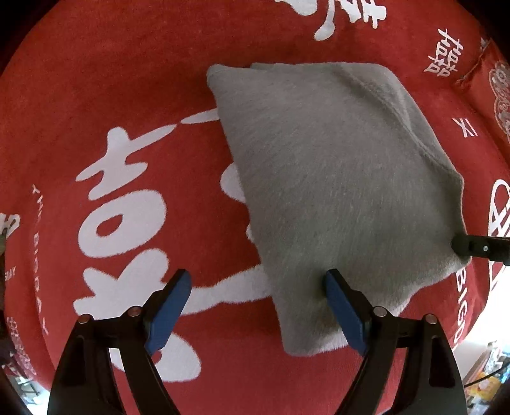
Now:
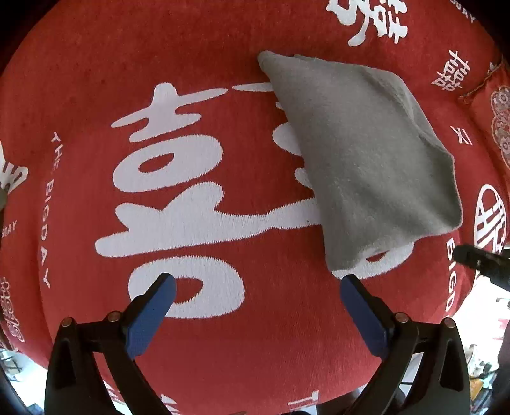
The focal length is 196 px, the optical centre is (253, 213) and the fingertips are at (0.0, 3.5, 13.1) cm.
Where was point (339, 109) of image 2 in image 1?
[294, 139]
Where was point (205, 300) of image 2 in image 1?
[165, 368]
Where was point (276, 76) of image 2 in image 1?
[219, 100]
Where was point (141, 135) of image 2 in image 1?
[97, 192]
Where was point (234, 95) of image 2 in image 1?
[180, 132]
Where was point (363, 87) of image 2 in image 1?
[338, 94]
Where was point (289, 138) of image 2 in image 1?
[237, 183]
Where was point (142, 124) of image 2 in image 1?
[99, 178]
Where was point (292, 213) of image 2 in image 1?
[244, 283]
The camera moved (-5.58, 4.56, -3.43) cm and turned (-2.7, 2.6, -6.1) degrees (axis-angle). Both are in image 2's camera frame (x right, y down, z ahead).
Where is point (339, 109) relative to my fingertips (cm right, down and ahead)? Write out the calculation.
In image 1: (294, 139)
Lens distortion: too large to triangulate
Depth by eye ~ 16.7 cm
Right of the camera ~ 8.9 cm
Down from the camera ~ -10.7 cm
From the fingertips = (right, down, depth) - fingertips = (8.9, -10.7, 16.7) - (0.0, 3.5, 13.1) = (8.9, -14.2, 3.6) cm
Would the fingertips close on that exact spot? no
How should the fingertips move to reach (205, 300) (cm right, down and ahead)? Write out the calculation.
In image 1: (165, 368)
Lens distortion: too large to triangulate
Depth by eye ~ 15.8 cm
Right of the camera ~ -4.3 cm
Down from the camera ~ 7.7 cm
From the fingertips = (right, down, depth) - fingertips = (-4.3, 7.7, 15.8) - (0.0, 3.5, 13.1) = (-4.3, 4.2, 2.7) cm
Would the fingertips close on that exact spot? no
